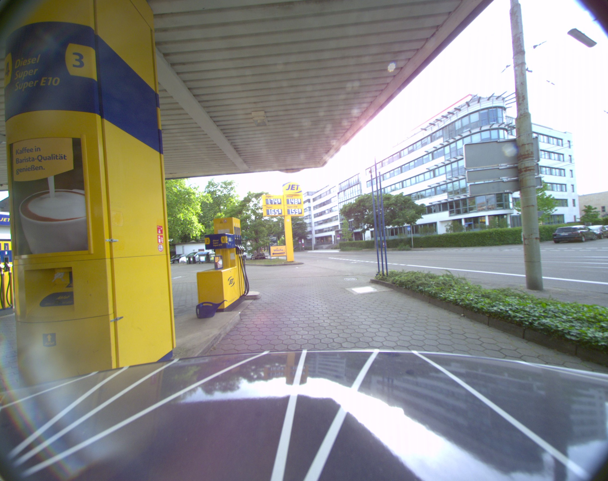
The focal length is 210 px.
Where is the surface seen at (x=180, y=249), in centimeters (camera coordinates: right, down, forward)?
(-2085, 112, 3558)

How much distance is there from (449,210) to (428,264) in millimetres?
27154

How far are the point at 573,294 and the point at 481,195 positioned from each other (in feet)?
12.9

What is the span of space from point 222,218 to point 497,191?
27.3 metres

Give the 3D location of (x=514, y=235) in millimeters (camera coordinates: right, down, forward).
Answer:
(22990, -790, 23481)

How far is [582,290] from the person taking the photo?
640cm

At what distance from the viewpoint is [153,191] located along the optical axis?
8.67 feet

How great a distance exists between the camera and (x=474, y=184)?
629cm

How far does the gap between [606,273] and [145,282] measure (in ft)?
47.2

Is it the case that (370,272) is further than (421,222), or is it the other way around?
(421,222)

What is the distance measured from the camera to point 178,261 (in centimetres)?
3005

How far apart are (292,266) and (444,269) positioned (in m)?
11.2

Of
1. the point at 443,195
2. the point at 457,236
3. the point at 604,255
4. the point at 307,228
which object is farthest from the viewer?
the point at 307,228

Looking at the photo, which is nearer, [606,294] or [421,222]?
[606,294]

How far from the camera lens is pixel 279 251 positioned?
23526 millimetres

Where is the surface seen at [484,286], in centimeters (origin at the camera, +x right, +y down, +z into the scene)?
(627, 152, 748)

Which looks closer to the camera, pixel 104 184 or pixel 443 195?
pixel 104 184

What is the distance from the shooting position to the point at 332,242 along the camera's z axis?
71.1 metres

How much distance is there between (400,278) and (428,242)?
26.8 meters

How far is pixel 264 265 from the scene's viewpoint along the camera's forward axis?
19.3m

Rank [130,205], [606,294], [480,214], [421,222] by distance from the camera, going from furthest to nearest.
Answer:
[421,222]
[480,214]
[606,294]
[130,205]

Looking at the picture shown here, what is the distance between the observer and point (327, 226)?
243 ft

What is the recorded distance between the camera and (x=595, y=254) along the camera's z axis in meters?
13.3
